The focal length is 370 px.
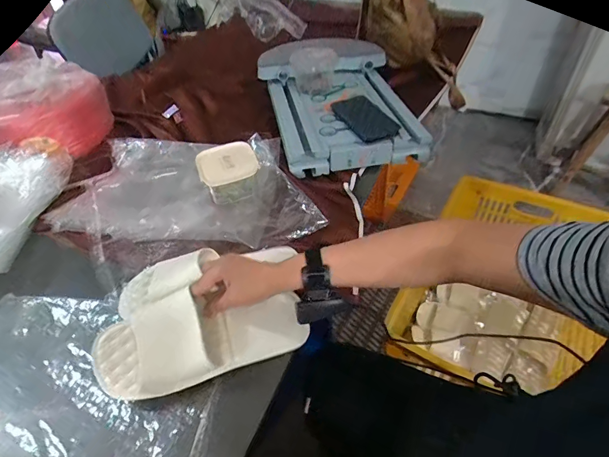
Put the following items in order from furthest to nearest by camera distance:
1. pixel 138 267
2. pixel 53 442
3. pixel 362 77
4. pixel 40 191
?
pixel 362 77 > pixel 40 191 > pixel 138 267 > pixel 53 442

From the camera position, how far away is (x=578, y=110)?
1.841 metres

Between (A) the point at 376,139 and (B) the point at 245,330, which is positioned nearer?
(B) the point at 245,330

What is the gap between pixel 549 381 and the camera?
1113 millimetres

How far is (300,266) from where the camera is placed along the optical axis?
48.0 cm

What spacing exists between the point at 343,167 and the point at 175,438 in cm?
57.6

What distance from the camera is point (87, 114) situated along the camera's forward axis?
950 mm

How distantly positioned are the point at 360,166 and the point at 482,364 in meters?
0.780

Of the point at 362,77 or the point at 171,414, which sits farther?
the point at 362,77

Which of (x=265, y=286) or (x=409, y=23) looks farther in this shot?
(x=409, y=23)

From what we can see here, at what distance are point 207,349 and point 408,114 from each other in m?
0.673

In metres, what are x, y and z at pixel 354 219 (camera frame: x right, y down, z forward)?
(0.093, -0.017, 0.698)

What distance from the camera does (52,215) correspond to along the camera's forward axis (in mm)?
723

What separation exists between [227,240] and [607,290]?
53.2 centimetres

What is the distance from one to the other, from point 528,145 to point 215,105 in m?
2.005

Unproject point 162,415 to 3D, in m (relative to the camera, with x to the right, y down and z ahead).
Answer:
(-0.175, 0.231, 0.460)

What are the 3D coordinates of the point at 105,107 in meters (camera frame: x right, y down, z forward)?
(-0.542, -0.329, 1.017)

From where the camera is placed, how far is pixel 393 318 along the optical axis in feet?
4.313

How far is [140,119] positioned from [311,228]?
650 mm

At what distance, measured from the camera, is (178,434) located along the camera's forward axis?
44.3 cm

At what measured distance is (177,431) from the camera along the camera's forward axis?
44.6cm

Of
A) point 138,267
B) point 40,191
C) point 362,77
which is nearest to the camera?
point 138,267

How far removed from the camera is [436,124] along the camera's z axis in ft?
8.208
